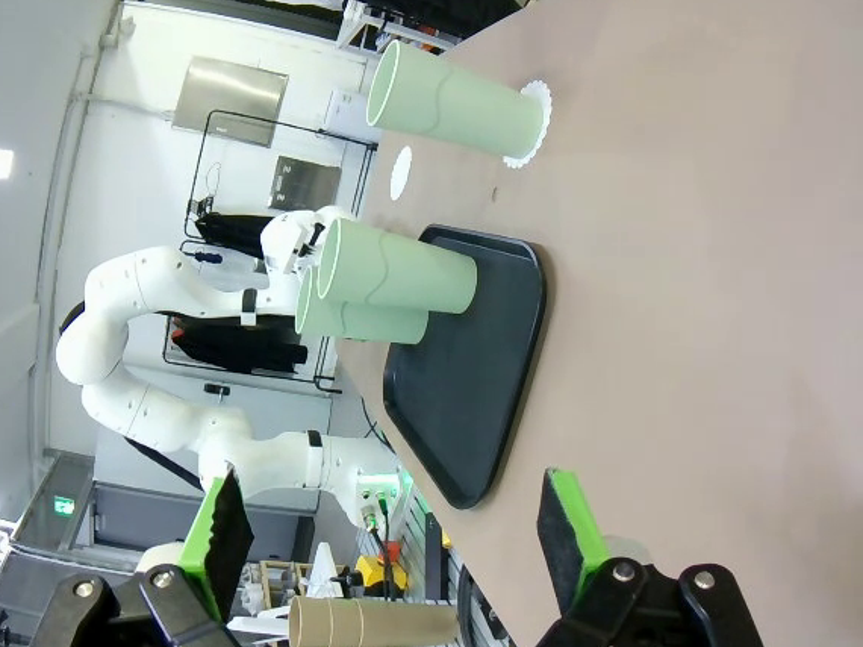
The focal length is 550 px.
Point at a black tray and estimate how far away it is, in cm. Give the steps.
Pixel: (454, 385)
Opposite edges: (429, 473), (492, 236)
Apparent size = √((492 - 429)² + (473 - 236)²) = 245 px
Real size ≈ 26.5 cm
Distance from the camera = focal length × real size / apparent size = 550 × 26.5 / 245 = 59.5 cm
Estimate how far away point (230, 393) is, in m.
4.317
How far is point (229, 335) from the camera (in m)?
4.133
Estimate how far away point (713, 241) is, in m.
0.286
